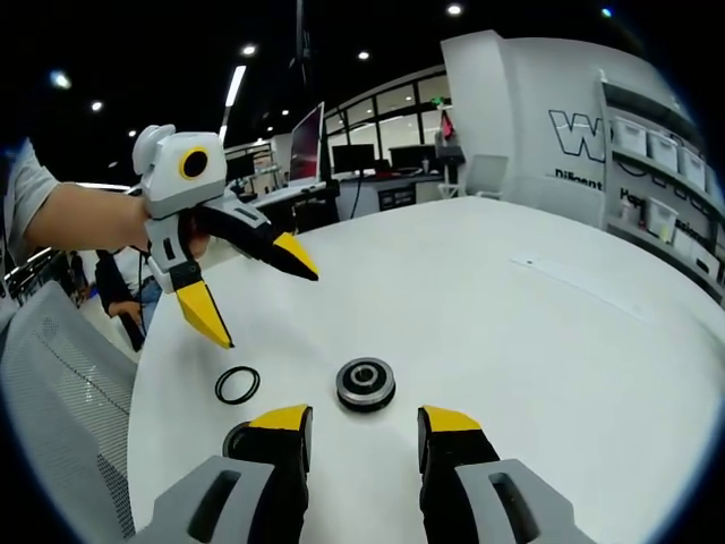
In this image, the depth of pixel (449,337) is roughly 21.5 centimetres.
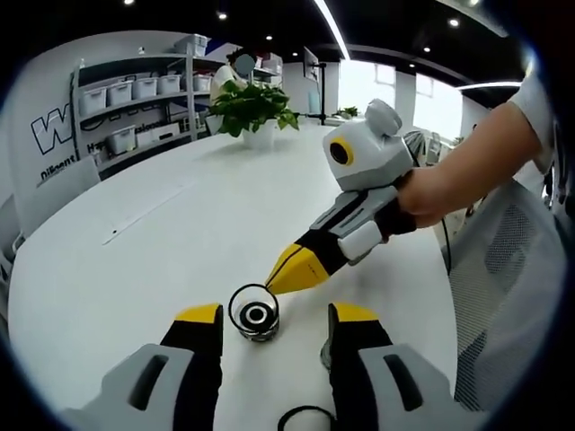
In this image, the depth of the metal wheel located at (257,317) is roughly 15.4 centimetres.
